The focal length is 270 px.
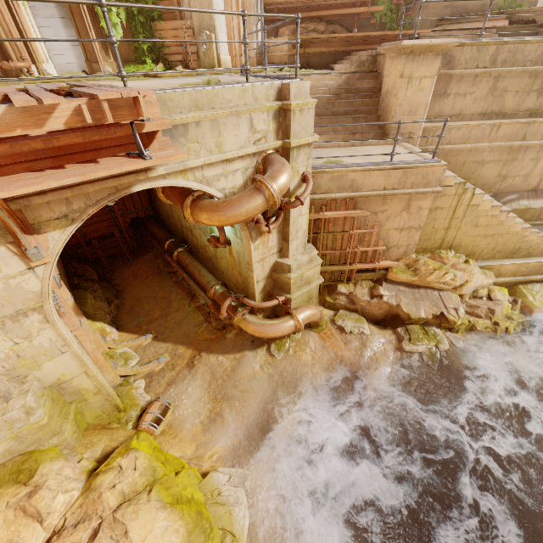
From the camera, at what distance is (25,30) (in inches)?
387

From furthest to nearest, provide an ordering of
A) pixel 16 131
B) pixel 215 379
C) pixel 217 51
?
pixel 217 51, pixel 215 379, pixel 16 131

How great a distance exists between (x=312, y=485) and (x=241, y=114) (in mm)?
7795

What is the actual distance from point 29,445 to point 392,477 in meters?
7.35

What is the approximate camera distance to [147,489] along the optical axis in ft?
15.9

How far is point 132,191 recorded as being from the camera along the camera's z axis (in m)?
4.36

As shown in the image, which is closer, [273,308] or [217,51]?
[273,308]

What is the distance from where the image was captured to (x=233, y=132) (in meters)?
5.02

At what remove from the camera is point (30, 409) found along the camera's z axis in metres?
4.55

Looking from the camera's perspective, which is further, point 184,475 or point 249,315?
point 249,315

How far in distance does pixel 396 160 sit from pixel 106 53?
1263 centimetres

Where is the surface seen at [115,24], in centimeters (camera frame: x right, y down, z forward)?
(-620, -986, 1082)

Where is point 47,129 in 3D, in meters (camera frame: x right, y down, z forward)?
(-2.38, -1.52, 2.89)

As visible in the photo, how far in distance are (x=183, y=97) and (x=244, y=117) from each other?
1.14 m

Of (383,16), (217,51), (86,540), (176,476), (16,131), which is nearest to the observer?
(16,131)

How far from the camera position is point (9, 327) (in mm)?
4184

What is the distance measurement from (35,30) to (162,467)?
1533 cm

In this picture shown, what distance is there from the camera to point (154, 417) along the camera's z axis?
21.5 ft

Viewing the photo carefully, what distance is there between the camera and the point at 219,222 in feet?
16.9

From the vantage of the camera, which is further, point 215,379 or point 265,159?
point 215,379

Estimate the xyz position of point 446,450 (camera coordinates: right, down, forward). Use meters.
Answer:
(4.28, 4.38, 6.63)

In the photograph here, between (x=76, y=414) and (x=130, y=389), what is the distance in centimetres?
142

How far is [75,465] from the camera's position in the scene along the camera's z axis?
4871 millimetres
